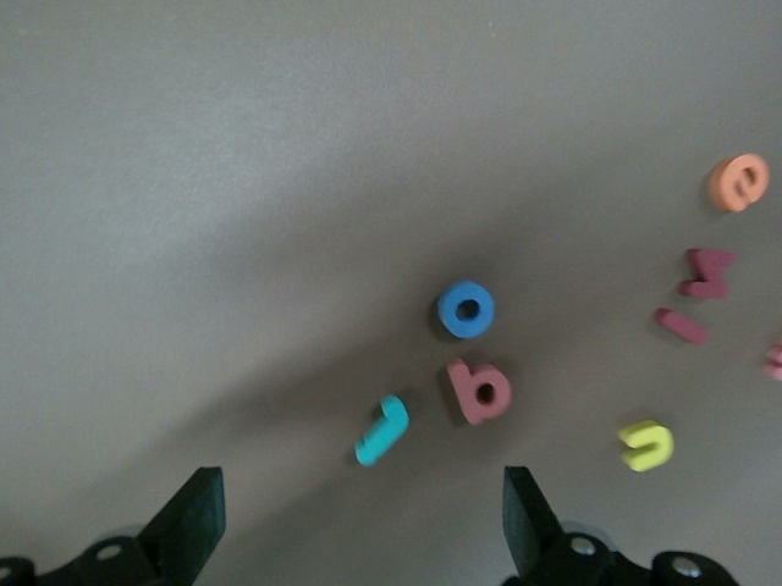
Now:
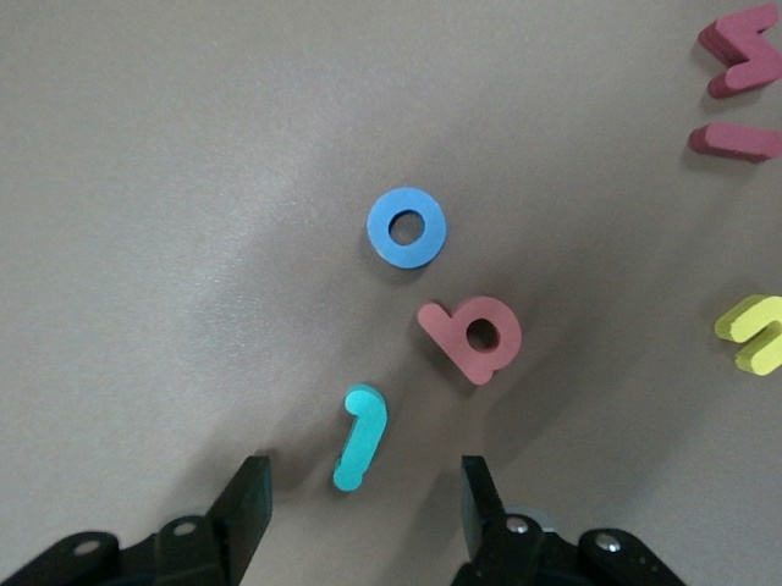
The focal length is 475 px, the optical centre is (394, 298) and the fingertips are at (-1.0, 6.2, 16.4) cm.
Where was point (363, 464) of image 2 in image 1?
[380, 451]
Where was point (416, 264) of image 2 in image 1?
[464, 336]
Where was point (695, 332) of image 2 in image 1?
[608, 431]
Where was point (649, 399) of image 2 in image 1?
[564, 462]
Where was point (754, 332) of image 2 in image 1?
[640, 444]
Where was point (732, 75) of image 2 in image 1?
[694, 286]
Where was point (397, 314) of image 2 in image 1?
[436, 360]
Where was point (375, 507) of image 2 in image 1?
[373, 478]
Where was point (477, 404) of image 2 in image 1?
[462, 434]
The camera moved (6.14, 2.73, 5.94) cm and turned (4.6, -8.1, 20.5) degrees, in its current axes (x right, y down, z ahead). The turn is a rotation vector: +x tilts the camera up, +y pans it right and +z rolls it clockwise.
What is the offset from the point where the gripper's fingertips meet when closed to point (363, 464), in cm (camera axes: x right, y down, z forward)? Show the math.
In image 1: (380, 451)
Lens distortion: small
With the camera's turn undone = (380, 451) rotated by (-4.6, 8.1, -20.5) degrees = (511, 479)
Disparity in x = 511 - 363 = 148 px
Pixels from centre = 511 - 394 = 117 px
Depth = (focal length * move right - pixels from centre * move ahead) / disparity = (475 * 6.14 - 117 * 5.94) / 148 = (2916.5 - 694.98) / 148 = 2221.52 / 148 = 15.0 cm
Right of the camera = (x - centre x) * depth / focal length = (363 - 394) * 15.0 / 475 = -1.0 cm
Down from the camera = (y - centre y) * depth / focal length = (464 - 298) * 15.0 / 475 = 5.2 cm
Offset = (right, down, depth) - fingertips = (-1.0, 5.2, 15.0) - (-1.0, 6.2, 16.4) = (0.0, -1.0, -1.4) cm
If I closed now, would that point be between the fingertips? maybe
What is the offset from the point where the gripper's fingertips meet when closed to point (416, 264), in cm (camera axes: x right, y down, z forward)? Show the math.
In image 1: (464, 336)
Lens distortion: small
With the camera's turn undone = (464, 336) rotated by (-4.6, 8.1, -20.5) degrees = (550, 335)
Disparity in x = 550 - 416 = 134 px
Pixels from centre = 550 - 394 = 156 px
Depth = (focal length * move right - pixels from centre * move ahead) / disparity = (475 * 6.14 - 156 * 5.94) / 134 = (2916.5 - 926.64) / 134 = 1989.86 / 134 = 14.8 cm
Right of the camera = (x - centre x) * depth / focal length = (416 - 394) * 14.8 / 475 = 0.7 cm
Down from the camera = (y - centre y) * depth / focal length = (264 - 298) * 14.8 / 475 = -1.1 cm
Offset = (right, down, depth) - fingertips = (0.7, -1.1, 14.8) - (-1.0, 6.2, 16.4) = (1.7, -7.3, -1.6) cm
If I closed now, would that point be between the fingertips? no
